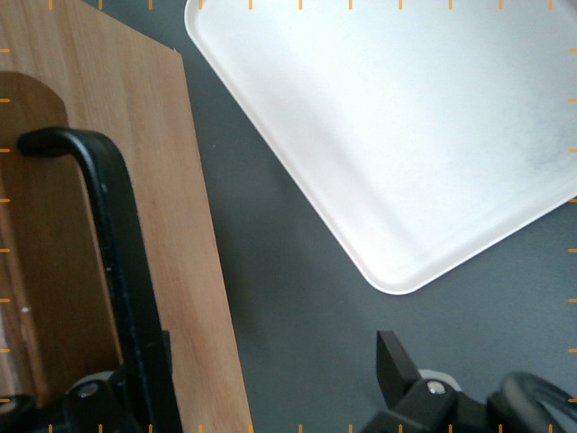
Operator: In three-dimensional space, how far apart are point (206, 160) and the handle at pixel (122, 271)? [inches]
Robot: 11.6 inches
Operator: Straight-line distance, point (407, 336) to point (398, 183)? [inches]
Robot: 5.9 inches
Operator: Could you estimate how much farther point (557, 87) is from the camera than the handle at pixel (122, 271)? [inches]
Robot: 6.5 inches
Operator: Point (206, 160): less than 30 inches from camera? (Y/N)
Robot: Y
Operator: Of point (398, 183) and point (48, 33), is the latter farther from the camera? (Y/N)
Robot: N
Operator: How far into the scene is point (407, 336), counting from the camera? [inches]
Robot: 13.4 inches
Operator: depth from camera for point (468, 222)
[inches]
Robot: 12.0 inches
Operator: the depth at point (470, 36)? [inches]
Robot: 11.2 inches
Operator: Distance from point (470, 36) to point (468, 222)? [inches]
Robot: 6.1 inches
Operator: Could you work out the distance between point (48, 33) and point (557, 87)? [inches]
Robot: 13.3 inches
